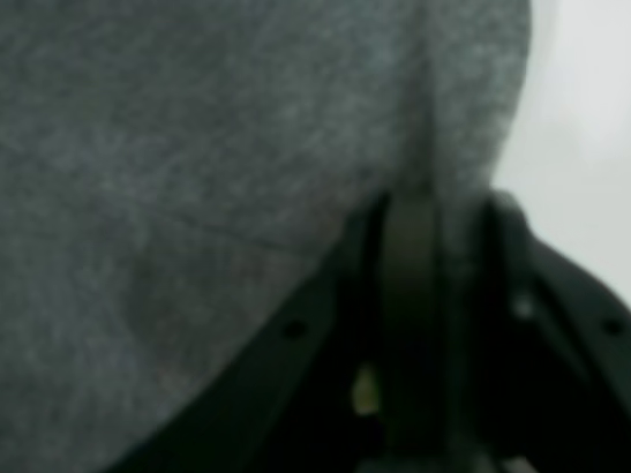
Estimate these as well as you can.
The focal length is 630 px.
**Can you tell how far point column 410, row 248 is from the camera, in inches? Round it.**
Depth: 4in.

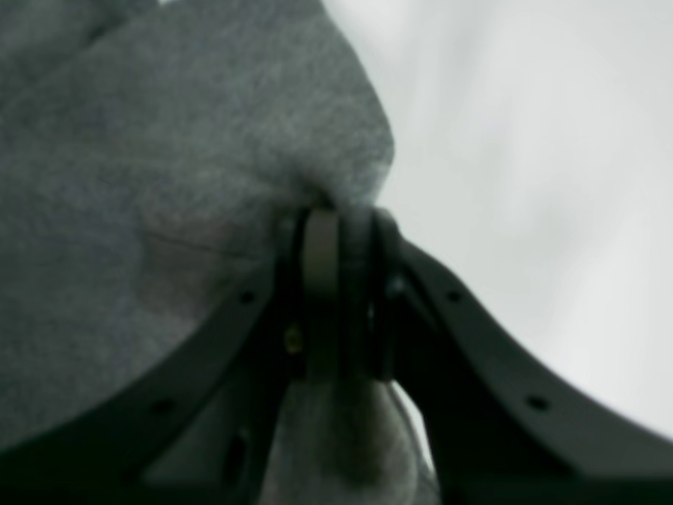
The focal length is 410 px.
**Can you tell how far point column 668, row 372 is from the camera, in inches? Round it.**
Depth: 8in.

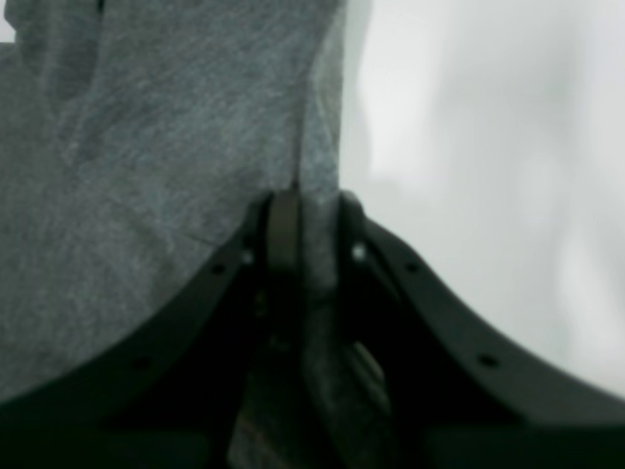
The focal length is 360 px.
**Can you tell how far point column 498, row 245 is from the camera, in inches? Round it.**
Depth: 5in.

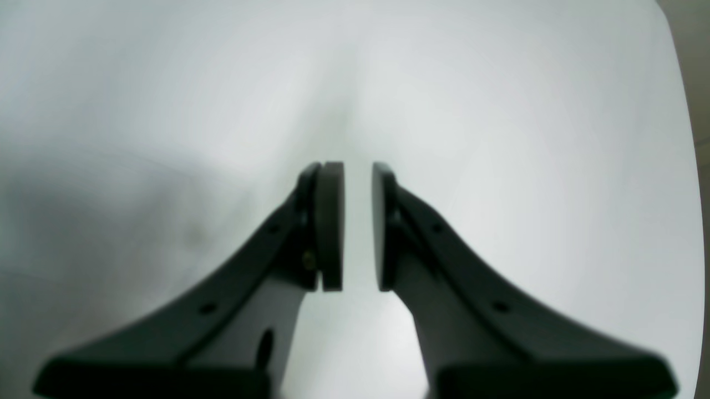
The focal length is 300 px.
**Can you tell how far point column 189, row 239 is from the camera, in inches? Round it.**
Depth: 8in.

